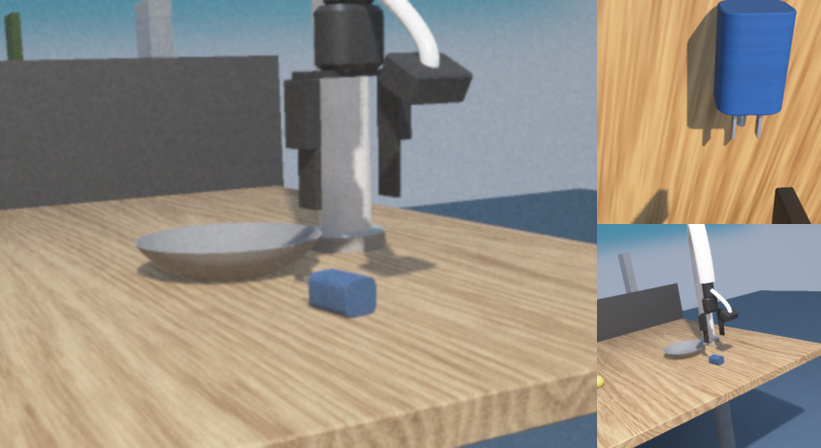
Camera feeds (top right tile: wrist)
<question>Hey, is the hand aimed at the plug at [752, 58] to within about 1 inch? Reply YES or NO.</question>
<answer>NO</answer>
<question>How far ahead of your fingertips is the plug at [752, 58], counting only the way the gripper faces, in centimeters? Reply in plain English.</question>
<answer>The gripper's remaining advance to be level with the plug at [752, 58] is 4.8 centimeters.</answer>
